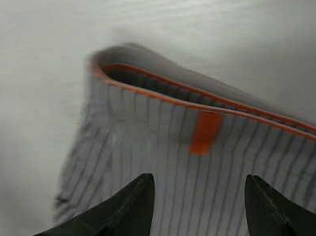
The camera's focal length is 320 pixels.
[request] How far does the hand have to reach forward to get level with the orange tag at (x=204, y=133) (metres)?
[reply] Roughly 0.036 metres ahead of the tips.
